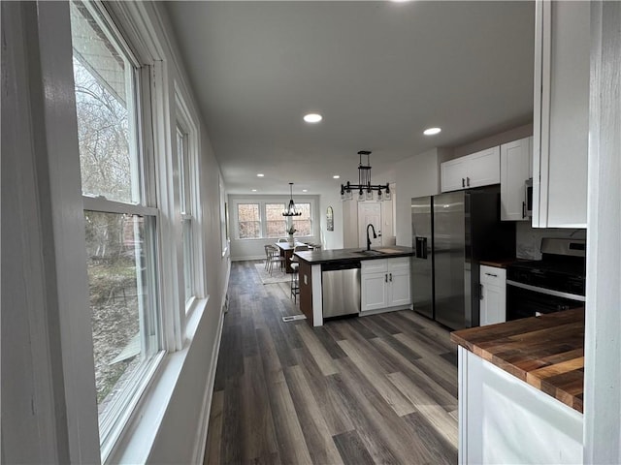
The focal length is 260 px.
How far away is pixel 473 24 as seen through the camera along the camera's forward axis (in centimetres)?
138

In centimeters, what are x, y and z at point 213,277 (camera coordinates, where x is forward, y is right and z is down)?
(293, -110, 51)

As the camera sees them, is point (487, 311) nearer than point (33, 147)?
No

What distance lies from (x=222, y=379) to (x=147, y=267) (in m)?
1.73

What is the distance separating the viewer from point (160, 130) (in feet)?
3.92

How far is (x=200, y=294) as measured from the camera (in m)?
2.19

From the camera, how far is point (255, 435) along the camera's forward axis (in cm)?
173

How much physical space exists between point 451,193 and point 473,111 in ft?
3.09

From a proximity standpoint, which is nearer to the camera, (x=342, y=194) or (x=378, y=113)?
(x=378, y=113)

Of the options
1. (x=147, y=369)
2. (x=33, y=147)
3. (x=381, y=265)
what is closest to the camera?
(x=33, y=147)

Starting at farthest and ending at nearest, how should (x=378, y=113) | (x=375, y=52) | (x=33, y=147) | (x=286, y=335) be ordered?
1. (x=286, y=335)
2. (x=378, y=113)
3. (x=375, y=52)
4. (x=33, y=147)

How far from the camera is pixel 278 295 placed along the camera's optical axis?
5051 mm

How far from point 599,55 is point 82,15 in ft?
4.01

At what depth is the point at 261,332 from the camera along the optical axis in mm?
3385

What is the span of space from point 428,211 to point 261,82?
269cm

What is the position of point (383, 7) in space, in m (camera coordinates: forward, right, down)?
(1.25, 0.35, -1.09)

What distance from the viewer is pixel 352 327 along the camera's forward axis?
3463 millimetres

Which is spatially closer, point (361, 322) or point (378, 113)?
point (378, 113)

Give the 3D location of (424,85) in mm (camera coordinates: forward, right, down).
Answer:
(2021, 893, -1151)

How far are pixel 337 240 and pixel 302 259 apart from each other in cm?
531

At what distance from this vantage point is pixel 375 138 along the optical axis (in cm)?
329

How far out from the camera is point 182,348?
4.40 feet

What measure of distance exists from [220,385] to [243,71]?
8.34ft
